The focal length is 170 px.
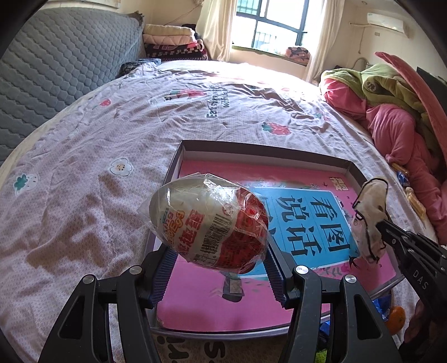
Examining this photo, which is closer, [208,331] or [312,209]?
[208,331]

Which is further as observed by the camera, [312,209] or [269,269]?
[312,209]

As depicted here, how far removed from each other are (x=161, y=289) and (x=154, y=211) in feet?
0.137

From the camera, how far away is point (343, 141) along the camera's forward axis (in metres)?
0.384

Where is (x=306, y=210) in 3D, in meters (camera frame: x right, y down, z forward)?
(0.108, 0.023, 0.199)

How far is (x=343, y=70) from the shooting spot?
65.0 centimetres

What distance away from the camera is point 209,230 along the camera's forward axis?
0.078m

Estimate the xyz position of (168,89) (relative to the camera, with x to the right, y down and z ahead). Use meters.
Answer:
(-0.161, -0.317, 0.451)

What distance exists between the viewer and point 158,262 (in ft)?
0.262

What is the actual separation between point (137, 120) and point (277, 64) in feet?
9.208

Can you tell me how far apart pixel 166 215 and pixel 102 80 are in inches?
41.04

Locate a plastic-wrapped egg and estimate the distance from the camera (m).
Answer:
(209,223), 0.078 m

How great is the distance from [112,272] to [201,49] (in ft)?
6.398

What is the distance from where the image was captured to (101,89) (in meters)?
0.478

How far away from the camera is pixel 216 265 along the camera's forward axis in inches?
3.33

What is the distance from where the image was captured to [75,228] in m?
0.140

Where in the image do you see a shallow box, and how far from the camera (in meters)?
[267,149], 0.247 meters

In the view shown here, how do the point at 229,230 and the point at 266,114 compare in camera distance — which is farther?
the point at 266,114

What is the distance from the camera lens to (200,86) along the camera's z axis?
48.8 centimetres
